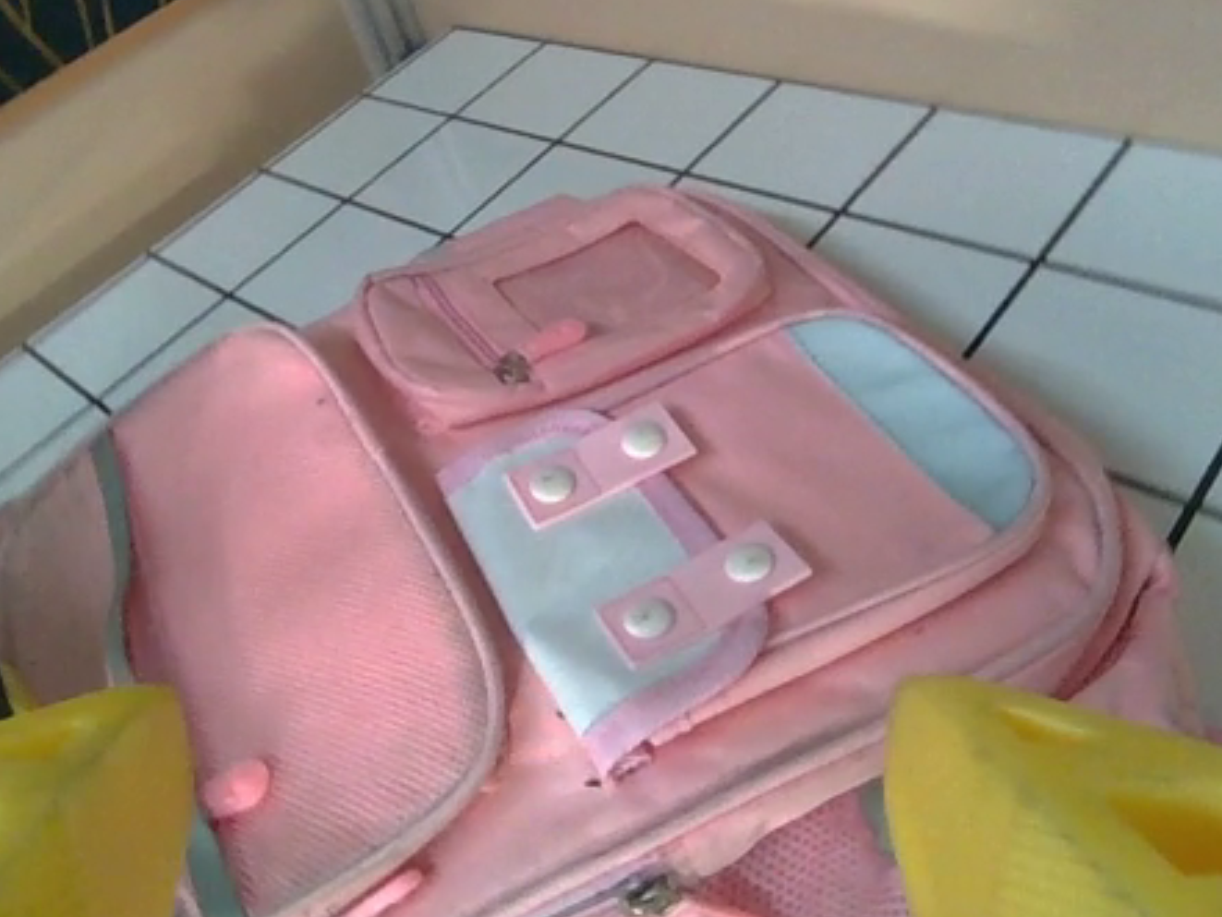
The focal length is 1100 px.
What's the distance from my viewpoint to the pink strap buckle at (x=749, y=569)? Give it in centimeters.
Approximately 31.3 cm.
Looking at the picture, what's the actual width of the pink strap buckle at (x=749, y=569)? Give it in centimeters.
Approximately 2.2 cm.
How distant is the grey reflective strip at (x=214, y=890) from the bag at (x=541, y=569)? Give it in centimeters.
Approximately 12.4 cm.
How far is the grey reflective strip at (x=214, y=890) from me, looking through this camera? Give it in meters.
Approximately 0.286 m.
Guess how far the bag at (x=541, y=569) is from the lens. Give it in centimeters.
Approximately 32.9 cm.
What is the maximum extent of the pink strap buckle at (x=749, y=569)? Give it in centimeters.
Approximately 5.8 cm.
